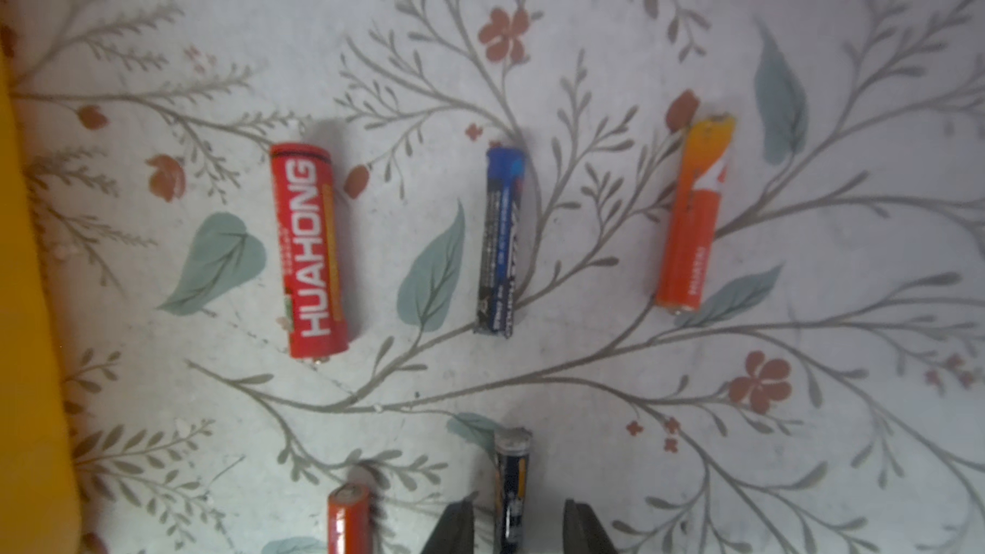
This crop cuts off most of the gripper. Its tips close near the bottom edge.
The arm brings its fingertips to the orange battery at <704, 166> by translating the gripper 4.2cm to the right, 8.0cm up and 2.7cm forward.
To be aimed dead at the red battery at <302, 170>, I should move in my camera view up.
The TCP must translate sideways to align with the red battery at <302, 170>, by 5.1cm to the left.
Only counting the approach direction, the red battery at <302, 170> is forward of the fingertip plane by 2.7cm.
